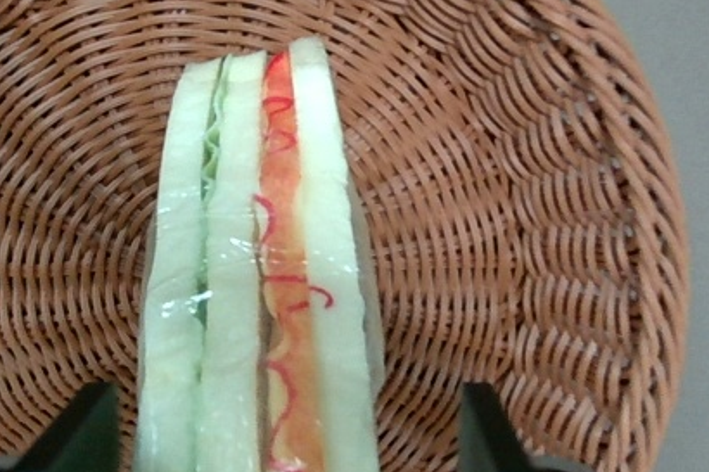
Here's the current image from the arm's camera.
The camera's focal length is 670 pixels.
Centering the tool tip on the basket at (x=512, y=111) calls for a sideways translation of 6.8cm to the right.
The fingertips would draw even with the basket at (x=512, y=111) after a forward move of 6.8cm.
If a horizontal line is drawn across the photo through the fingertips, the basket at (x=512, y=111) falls above it.
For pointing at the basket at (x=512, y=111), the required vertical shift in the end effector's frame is up.
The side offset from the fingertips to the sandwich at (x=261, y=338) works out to 0.6cm to the left.
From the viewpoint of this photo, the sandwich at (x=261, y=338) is 15.0cm away.
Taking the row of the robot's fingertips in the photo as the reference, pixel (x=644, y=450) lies below it.
